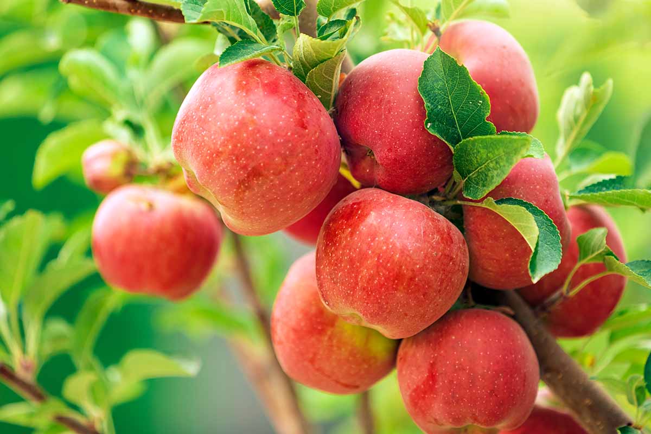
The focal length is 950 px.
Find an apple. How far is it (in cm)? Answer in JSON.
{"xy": [256, 145], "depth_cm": 42.5}
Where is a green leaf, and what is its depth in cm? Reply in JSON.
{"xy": [453, 100], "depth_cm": 43.8}
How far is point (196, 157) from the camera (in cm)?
43.8
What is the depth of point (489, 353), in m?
0.469
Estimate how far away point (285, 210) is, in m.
0.442
